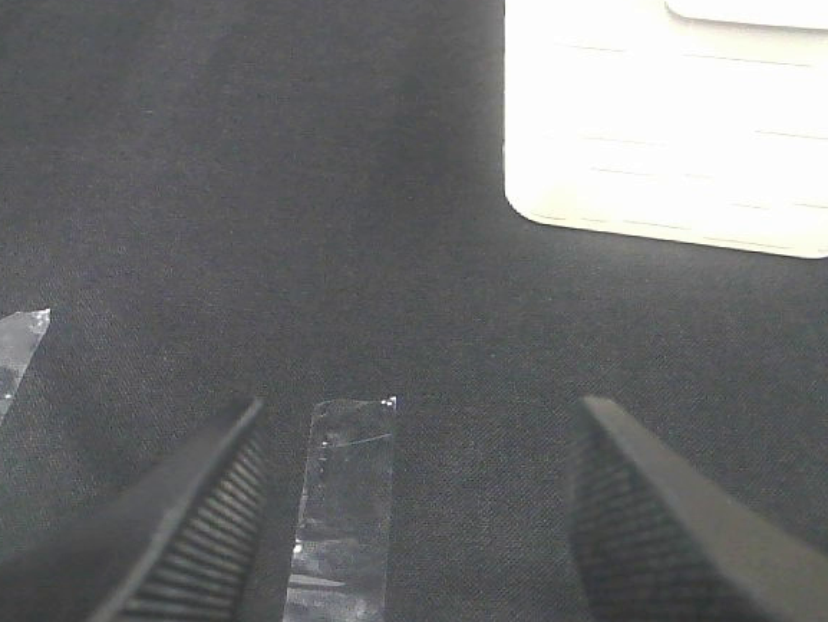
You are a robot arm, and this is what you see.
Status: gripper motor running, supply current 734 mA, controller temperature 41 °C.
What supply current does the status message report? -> 734 mA
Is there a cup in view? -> No, there isn't one.
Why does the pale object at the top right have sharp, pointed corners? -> It doesn't; its visible corners are rounded.
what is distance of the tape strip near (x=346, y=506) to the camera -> 353mm
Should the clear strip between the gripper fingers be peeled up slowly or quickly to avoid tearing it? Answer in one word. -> Slowly
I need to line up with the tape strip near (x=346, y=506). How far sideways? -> Left 31mm
